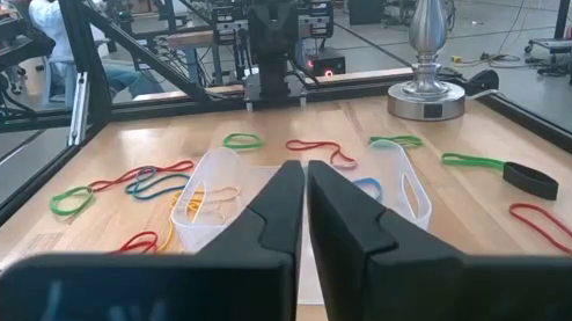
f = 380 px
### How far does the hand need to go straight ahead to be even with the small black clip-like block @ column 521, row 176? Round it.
roughly 11 in

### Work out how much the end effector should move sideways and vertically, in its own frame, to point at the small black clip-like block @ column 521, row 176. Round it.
11 in to the right and 6 in down

